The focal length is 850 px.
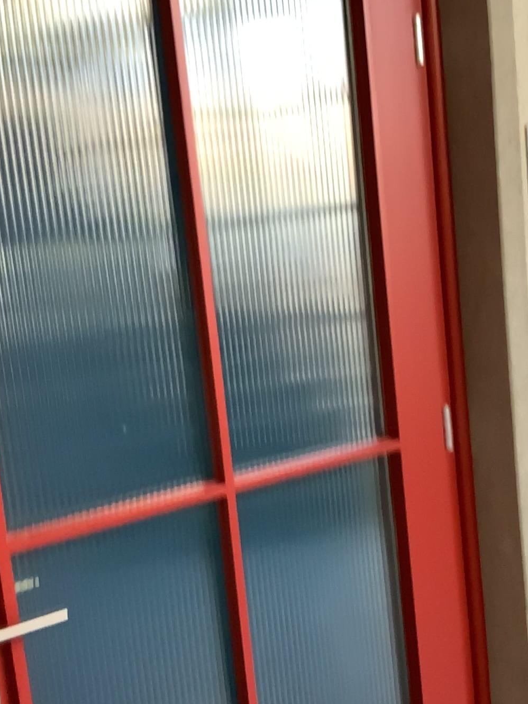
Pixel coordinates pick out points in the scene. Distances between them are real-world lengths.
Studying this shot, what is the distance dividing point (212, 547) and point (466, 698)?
746mm

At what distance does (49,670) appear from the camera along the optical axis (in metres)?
1.39

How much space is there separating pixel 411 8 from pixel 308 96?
33 centimetres

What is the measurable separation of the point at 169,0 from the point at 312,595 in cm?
110

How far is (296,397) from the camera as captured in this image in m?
1.65

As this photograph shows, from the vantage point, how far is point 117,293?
1427mm

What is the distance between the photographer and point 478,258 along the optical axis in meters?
1.71

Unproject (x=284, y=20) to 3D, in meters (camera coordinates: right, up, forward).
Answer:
(0.04, 0.71, 1.84)

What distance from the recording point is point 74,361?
4.59ft

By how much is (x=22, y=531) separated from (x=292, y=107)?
3.39ft

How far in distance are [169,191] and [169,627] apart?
0.76m

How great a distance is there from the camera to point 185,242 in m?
1.45

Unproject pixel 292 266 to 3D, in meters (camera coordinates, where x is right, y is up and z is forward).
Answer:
(0.05, 0.16, 1.62)

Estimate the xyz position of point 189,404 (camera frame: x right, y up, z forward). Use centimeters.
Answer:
(-13, -9, 149)

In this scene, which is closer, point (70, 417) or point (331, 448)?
point (70, 417)

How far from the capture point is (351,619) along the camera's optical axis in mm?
1700

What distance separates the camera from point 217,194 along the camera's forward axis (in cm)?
150

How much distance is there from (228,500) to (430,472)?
0.48 meters

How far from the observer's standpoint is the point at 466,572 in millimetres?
1860

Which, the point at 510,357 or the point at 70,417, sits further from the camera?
the point at 510,357

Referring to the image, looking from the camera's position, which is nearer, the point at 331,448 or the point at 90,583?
the point at 90,583
